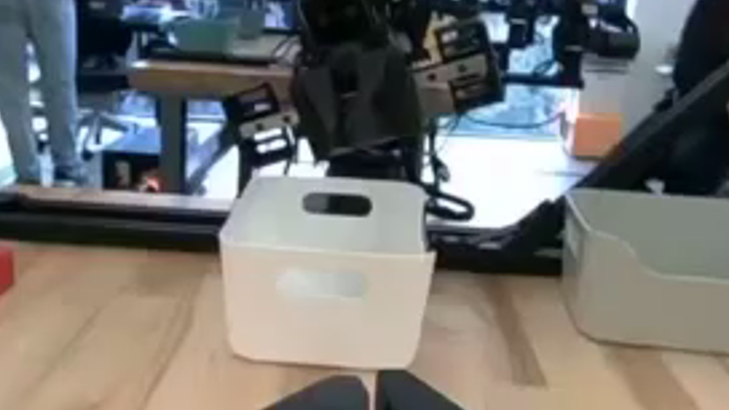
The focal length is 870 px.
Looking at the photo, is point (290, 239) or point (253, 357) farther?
point (290, 239)

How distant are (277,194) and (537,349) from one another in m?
0.244

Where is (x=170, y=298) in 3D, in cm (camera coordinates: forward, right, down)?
(65.7, -15.1, 7.2)

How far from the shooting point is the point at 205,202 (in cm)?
89.0

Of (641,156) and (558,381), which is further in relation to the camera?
(641,156)

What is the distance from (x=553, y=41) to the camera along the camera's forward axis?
221.0 centimetres

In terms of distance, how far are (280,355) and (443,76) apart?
0.701ft

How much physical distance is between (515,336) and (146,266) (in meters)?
0.307

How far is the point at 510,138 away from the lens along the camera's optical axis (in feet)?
13.370

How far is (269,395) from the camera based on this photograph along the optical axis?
522 millimetres

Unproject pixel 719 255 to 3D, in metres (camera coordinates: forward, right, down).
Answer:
(0.731, 0.286, 0.043)

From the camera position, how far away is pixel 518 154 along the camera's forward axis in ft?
12.964

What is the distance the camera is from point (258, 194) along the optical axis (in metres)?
0.710

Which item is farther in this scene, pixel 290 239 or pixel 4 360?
pixel 290 239

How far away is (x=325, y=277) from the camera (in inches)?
21.61

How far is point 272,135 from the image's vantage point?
2.013ft

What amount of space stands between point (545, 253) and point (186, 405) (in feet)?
1.274

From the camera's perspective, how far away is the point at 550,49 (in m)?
2.392

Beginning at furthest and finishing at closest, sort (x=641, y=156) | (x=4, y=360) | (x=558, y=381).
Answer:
(x=641, y=156) > (x=558, y=381) > (x=4, y=360)

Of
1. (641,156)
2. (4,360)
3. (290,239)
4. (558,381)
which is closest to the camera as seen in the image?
(4,360)

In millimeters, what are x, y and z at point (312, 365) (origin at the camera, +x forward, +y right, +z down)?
(566, -36, 106)

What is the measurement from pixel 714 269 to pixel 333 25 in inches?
14.92

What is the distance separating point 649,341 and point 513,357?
10.7 cm
